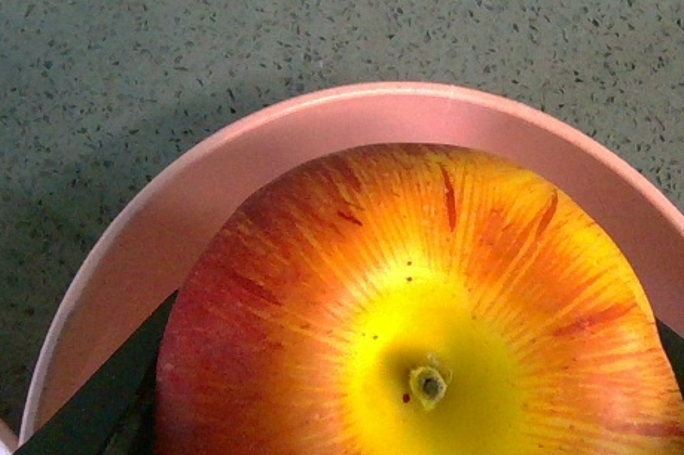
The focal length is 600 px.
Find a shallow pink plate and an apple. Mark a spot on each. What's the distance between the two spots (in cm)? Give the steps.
Shallow pink plate: pixel (207, 173), depth ≈ 11.5 cm
Apple: pixel (409, 335), depth ≈ 7.0 cm
Offset in the image plane ≈ 3.8 cm
Depth offset = 11.5 − 7.0 = 4.5 cm
Straight-line distance = √(offset in the image plane² + depth offset²) = √(3.8² + 4.5²) = 5.9 cm
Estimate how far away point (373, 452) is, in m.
0.07
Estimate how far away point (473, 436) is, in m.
0.07
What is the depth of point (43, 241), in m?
0.16
